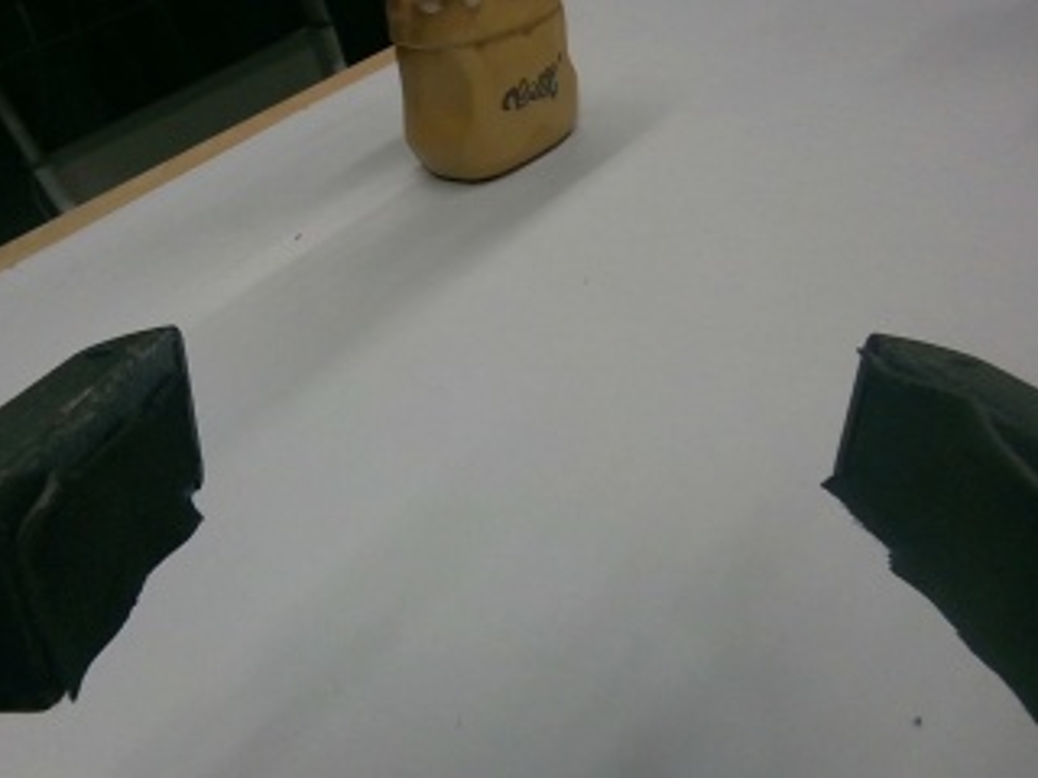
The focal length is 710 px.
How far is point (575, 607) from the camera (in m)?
0.159
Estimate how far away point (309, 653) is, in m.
0.165
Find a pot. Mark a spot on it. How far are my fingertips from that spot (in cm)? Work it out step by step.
Where the fingertips would meet: pixel (529, 401), depth ~ 11.2 cm
Pot: pixel (484, 89), depth ~ 29.5 cm
Ahead = object depth - fingertip depth = 29.5 - 11.2 = 18.3 cm
Right of the fingertips ~ -0.2 cm
Down from the fingertips ~ -12.8 cm
Straight-line distance = sqrt(ahead**2 + right**2 + down**2) = sqrt(18.3**2 + (-0.2)**2 + (-12.8)**2) = 22.3 cm
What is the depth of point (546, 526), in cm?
17.7
